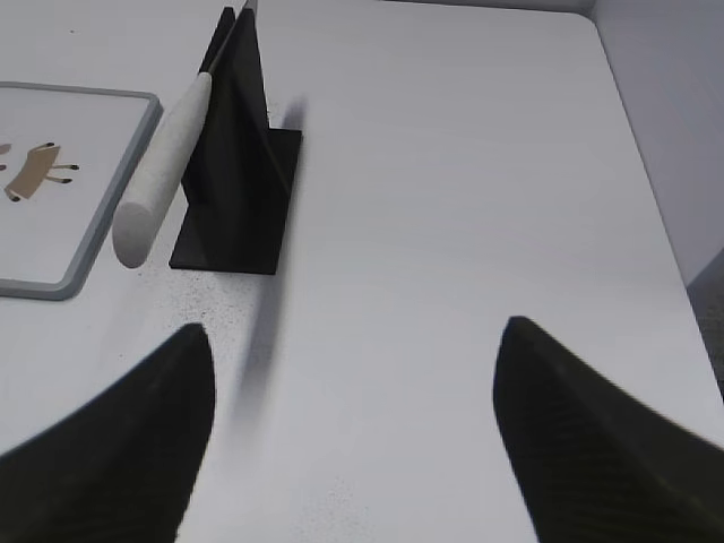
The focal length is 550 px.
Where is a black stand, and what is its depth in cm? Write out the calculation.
Location: (238, 181)
Edges: (223, 270), (259, 57)
Apparent span = sqrt((259 - 223)**2 + (270 - 57)**2) = 216 px
Real span ~ 16.5 cm
Depth = focal length * real span / apparent span = 550 * 16.5 / 216 = 42.0 cm
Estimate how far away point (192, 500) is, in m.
0.311
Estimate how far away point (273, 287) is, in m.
0.397
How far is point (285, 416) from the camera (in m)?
0.341
